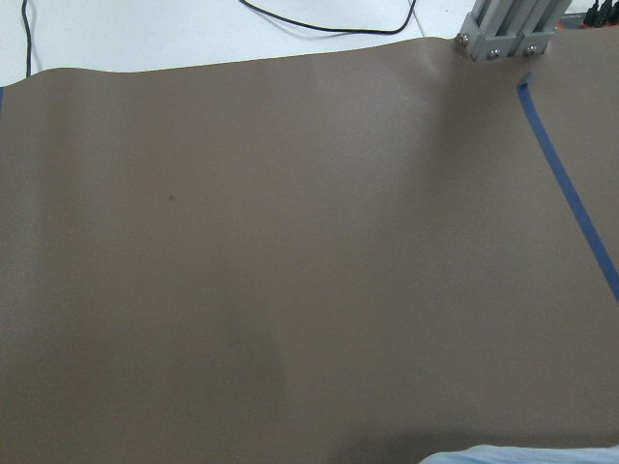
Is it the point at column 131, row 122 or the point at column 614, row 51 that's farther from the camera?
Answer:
The point at column 614, row 51.
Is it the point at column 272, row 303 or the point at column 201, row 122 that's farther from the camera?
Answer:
The point at column 201, row 122.
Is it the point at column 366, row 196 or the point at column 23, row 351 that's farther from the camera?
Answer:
The point at column 366, row 196.
